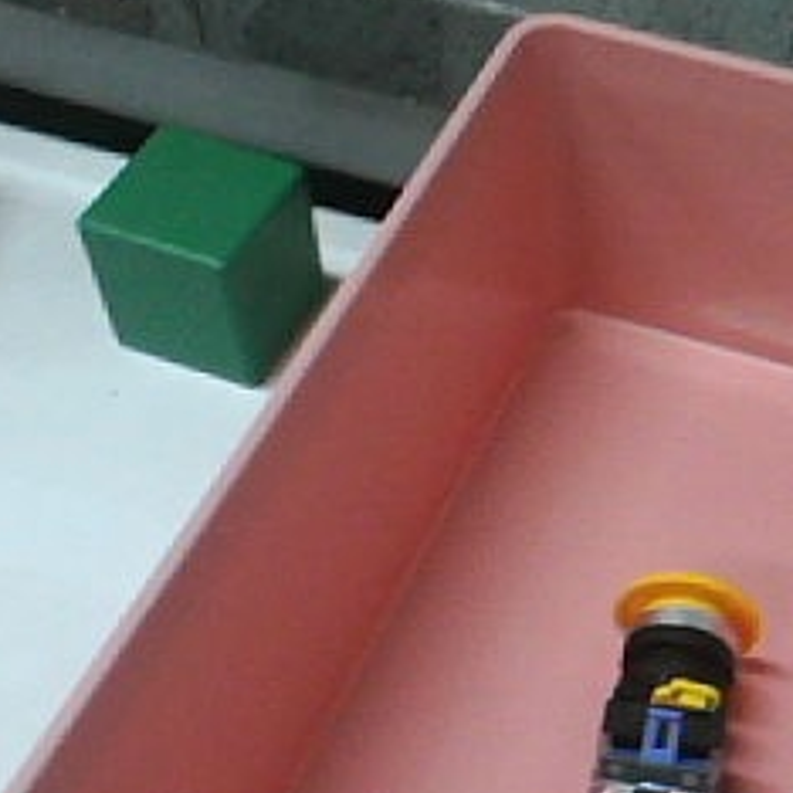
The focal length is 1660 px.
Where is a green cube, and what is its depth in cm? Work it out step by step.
Pixel: (201, 238)
Edge pixels: (169, 356), (236, 146)
Size in pixels = √((236 - 169)² + (356 - 146)²) = 220 px
Physical size ≈ 6.5 cm
Distance from the camera = focal length · physical size / size in pixels = 1660 · 6.5 / 220 = 49.0 cm
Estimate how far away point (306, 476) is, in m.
0.39
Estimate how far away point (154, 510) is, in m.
0.48
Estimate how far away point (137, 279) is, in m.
0.49
